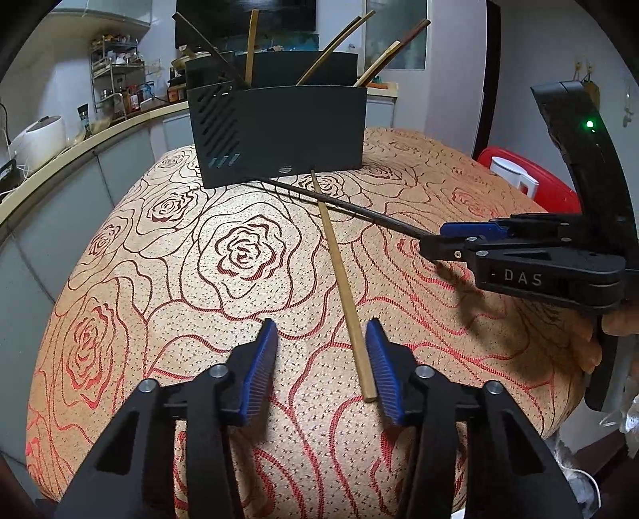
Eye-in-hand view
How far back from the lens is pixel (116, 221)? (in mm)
226 millimetres
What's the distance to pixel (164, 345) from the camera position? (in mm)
118 millimetres
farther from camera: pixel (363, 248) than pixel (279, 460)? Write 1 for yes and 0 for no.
1
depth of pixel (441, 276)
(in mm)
162 millimetres
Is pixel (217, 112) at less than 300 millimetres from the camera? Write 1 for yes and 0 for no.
1
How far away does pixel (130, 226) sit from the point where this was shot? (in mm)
216 millimetres
